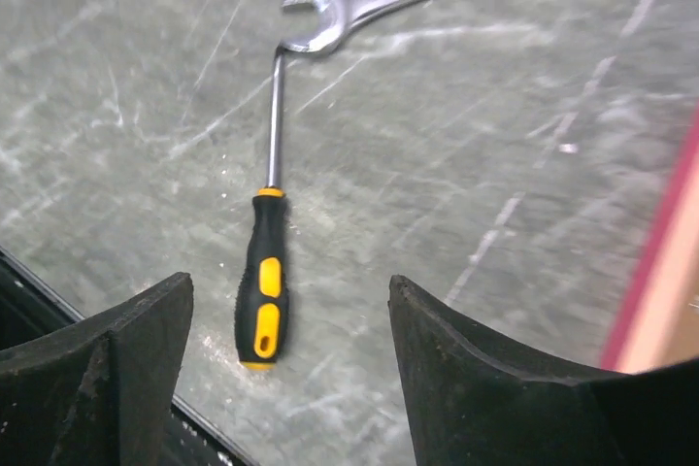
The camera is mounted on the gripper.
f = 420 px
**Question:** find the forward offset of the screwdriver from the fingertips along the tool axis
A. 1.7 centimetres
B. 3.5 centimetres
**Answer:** B.

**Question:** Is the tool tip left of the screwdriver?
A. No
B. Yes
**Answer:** A.

